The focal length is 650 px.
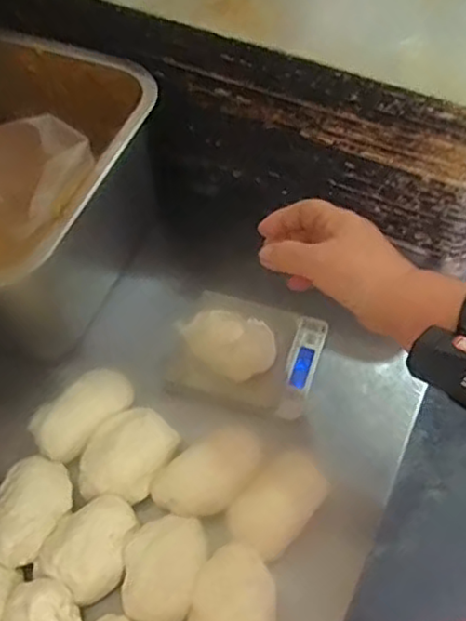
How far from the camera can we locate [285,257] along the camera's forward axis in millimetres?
450

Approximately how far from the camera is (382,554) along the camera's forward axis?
1234mm

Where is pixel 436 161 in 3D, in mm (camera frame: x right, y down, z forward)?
(170, -123, 541)

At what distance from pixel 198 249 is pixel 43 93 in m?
0.224

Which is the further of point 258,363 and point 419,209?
point 419,209

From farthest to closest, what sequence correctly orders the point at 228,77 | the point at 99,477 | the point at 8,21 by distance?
the point at 8,21
the point at 228,77
the point at 99,477

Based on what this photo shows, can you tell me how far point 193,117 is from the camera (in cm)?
64.1

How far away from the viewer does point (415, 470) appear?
50.08 inches

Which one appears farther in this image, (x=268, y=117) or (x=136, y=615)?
(x=268, y=117)

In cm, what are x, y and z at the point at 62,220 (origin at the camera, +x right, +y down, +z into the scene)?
(-12.5, -6.5, 50.8)

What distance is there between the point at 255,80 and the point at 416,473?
94.2 centimetres

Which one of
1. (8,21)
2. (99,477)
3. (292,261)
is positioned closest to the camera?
(292,261)

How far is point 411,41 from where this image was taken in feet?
1.946

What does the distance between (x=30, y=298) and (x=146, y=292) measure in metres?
0.139

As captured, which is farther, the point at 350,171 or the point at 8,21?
the point at 8,21

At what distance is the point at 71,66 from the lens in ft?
2.035

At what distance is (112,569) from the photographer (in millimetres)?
474

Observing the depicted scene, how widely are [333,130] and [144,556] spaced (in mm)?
378

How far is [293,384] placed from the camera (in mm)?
571

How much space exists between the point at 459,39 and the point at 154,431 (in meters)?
0.437

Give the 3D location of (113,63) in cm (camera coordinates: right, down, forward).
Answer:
(-10.2, -21.3, 59.7)

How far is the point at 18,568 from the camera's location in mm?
489

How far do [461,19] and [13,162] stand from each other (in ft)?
1.380
